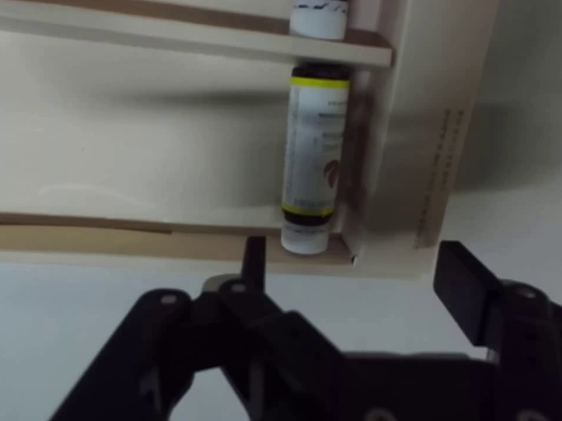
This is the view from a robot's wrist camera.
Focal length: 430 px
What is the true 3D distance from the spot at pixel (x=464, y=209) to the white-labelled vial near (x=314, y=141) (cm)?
Roughly 9.8 centimetres in a straight line.
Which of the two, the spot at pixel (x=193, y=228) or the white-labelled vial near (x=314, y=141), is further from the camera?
That's the spot at pixel (x=193, y=228).
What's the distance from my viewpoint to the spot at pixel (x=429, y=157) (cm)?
16.8 centimetres or so.
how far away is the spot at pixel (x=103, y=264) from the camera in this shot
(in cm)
Somewhere near 17.7 centimetres.
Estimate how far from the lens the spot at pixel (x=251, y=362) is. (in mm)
102 millimetres.
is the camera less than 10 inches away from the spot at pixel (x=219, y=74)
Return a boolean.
True
